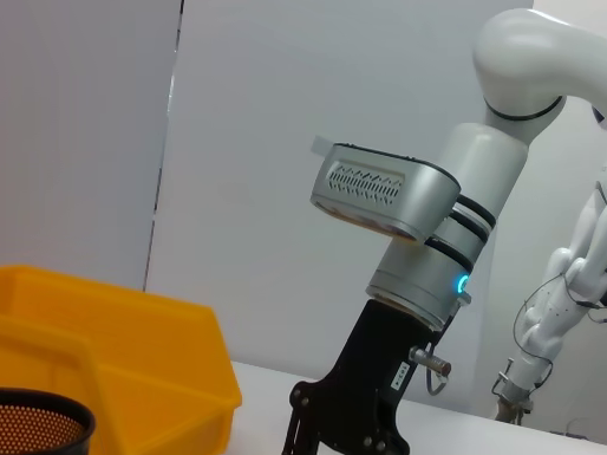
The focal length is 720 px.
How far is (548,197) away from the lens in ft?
8.057

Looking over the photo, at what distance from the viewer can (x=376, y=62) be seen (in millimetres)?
818

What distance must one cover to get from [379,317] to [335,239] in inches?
13.74

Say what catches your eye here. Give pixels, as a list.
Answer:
- yellow bin (102, 357)

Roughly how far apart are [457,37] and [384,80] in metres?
0.093

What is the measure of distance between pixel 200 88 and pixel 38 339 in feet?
1.638

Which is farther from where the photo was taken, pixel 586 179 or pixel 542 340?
pixel 586 179

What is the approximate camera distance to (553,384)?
2429 mm

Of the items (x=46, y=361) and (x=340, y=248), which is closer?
(x=46, y=361)

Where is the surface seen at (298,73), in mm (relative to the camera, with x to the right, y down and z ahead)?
(-6, -180, 838)

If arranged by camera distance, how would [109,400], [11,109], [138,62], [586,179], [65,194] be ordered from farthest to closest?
1. [586,179]
2. [138,62]
3. [65,194]
4. [11,109]
5. [109,400]

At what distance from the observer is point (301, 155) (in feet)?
2.760

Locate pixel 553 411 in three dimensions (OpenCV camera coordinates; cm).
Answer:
(83.8, 61.9, 243.3)

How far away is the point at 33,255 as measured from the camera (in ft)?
2.227

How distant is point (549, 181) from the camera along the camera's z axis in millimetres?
2453

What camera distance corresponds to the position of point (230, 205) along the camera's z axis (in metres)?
0.864

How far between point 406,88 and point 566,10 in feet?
6.116

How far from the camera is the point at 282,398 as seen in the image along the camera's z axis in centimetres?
74.9
